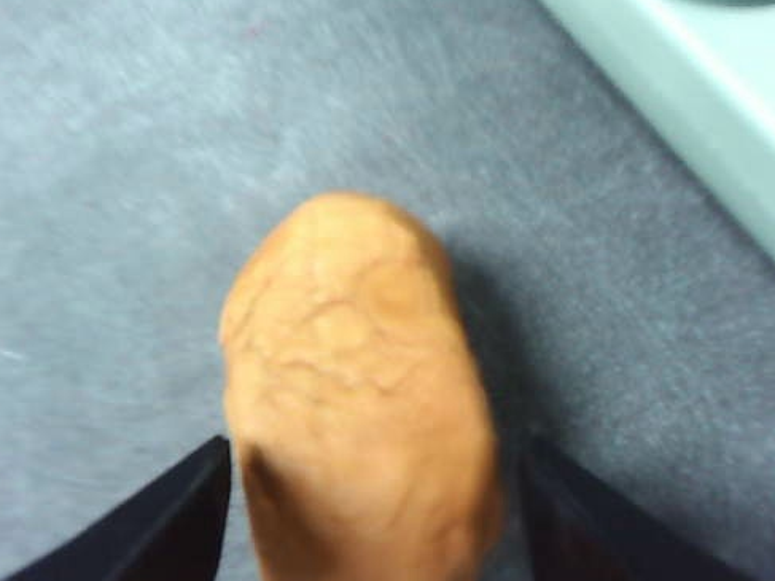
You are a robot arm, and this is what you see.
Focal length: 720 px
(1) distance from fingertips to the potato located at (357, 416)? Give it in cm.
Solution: 1.9 centimetres
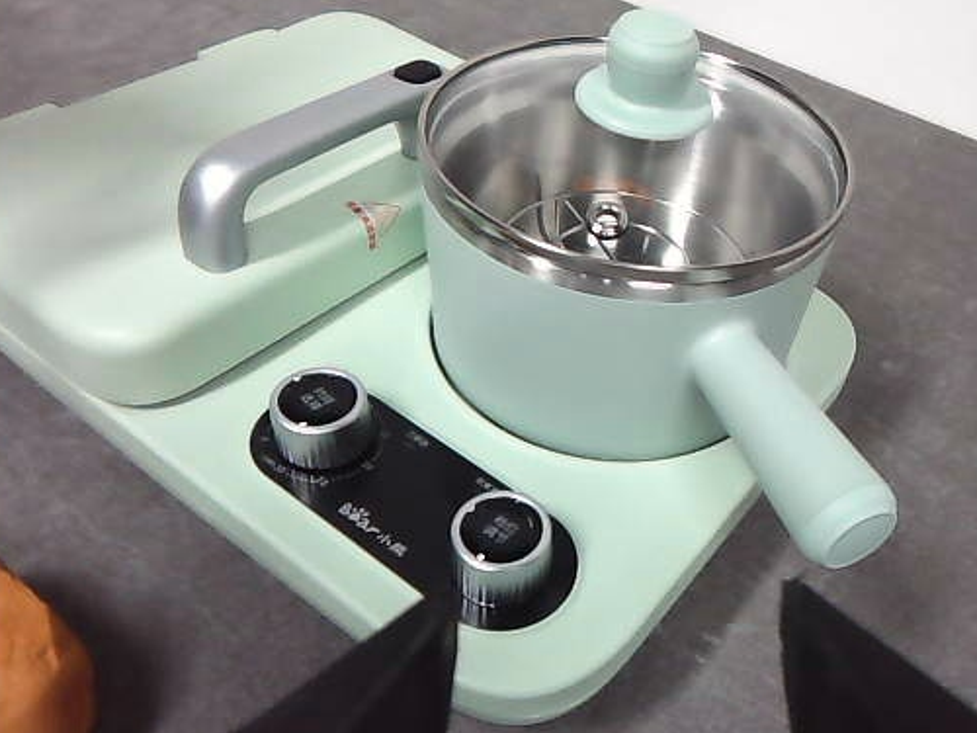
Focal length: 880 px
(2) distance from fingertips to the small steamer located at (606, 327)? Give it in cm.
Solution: 17.3 centimetres
